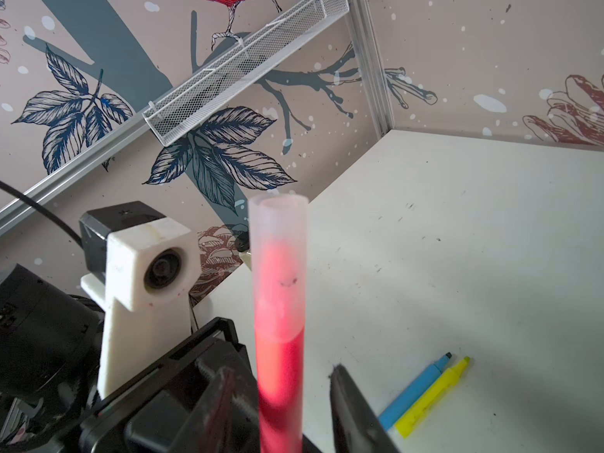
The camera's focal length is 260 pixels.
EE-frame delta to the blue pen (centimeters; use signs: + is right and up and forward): 17, -21, 14
